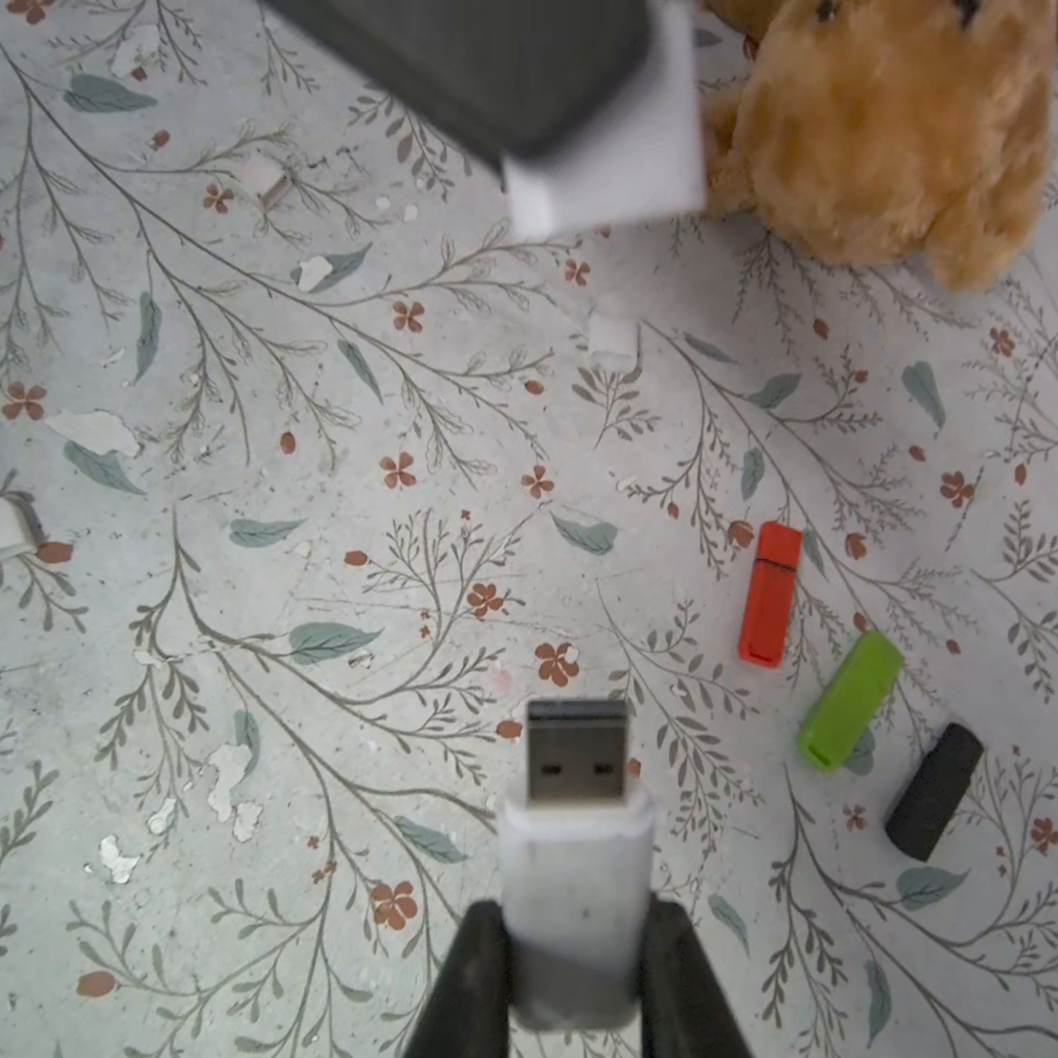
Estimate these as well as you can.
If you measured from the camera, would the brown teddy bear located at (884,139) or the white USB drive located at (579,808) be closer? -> the white USB drive
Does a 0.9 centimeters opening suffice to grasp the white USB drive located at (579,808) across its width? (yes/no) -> no
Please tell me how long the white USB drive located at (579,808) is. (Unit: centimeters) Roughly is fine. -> approx. 4 centimeters
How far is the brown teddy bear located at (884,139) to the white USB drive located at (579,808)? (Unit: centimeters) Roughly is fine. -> approx. 26 centimeters
